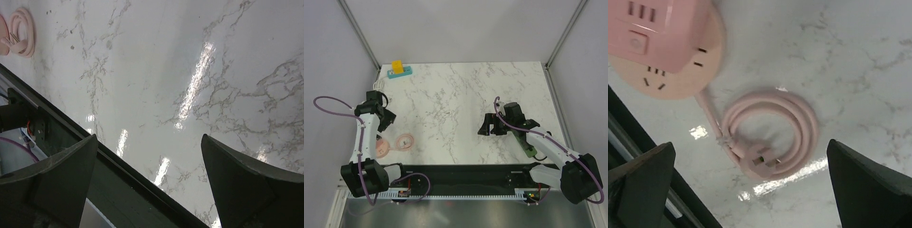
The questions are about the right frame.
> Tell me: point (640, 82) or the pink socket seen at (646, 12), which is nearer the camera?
pink socket seen at (646, 12)
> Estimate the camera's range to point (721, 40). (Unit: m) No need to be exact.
0.23
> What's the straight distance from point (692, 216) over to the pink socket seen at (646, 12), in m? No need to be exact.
0.28
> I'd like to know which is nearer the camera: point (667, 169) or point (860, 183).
point (860, 183)
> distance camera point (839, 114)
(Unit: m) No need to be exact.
0.29
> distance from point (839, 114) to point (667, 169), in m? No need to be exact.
0.20
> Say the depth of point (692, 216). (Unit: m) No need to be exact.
0.35
